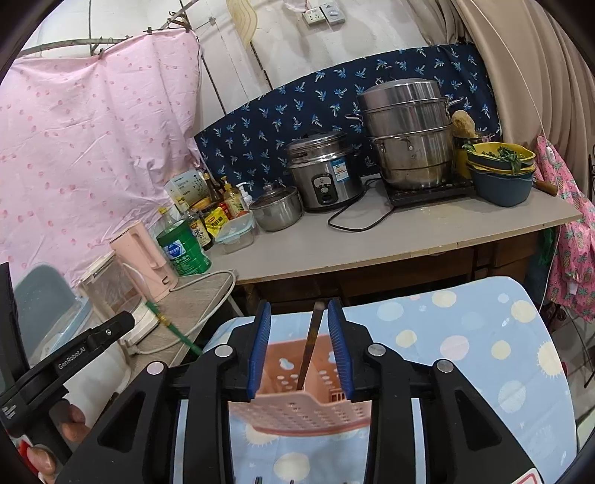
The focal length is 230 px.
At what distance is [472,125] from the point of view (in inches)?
20.78

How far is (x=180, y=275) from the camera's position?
0.71 m

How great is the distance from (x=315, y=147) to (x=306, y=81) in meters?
0.38

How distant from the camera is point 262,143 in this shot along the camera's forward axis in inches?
39.01

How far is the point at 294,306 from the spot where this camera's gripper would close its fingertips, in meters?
0.66

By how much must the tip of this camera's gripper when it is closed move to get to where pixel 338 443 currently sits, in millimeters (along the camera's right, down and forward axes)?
(50, 213, 88)

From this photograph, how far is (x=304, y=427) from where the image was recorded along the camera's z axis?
0.23 metres

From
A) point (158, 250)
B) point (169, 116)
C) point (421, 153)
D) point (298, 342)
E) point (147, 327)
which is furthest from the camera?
point (169, 116)

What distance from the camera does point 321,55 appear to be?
774 millimetres

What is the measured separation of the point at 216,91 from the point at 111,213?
0.83 m

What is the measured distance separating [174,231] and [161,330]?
12.42 inches

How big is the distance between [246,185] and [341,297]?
78.1cm

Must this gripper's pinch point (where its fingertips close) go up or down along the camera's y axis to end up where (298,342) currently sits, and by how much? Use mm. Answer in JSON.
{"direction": "down", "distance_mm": 59}

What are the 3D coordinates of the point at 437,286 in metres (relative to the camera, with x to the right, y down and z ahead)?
(0.431, 0.111, 0.620)

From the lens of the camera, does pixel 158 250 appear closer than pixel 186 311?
No

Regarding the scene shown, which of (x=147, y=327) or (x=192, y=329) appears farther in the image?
(x=147, y=327)

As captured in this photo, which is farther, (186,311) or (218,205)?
(218,205)

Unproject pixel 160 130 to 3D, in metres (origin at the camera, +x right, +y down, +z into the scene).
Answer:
(-0.618, -0.536, 0.792)

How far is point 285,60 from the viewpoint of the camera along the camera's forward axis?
2.686 feet

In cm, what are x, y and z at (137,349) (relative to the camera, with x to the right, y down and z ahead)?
(-38.1, 23.3, 40.8)

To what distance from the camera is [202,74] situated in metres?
0.90

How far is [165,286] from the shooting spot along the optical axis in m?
0.63

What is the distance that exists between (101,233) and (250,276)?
552 millimetres

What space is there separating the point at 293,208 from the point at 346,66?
64.2cm

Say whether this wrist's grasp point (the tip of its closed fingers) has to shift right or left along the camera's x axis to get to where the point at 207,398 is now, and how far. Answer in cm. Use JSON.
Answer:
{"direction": "left", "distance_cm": 2.8}

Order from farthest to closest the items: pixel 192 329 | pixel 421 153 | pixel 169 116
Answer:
1. pixel 169 116
2. pixel 421 153
3. pixel 192 329

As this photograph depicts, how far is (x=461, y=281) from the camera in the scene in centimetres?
60.3
